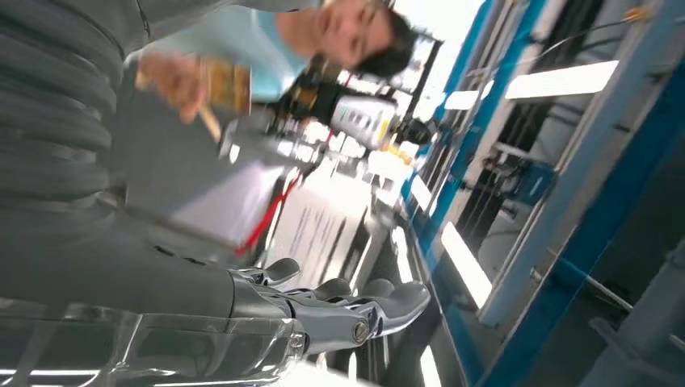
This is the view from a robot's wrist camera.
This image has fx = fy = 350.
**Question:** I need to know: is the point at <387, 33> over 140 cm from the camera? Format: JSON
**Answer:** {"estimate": false}

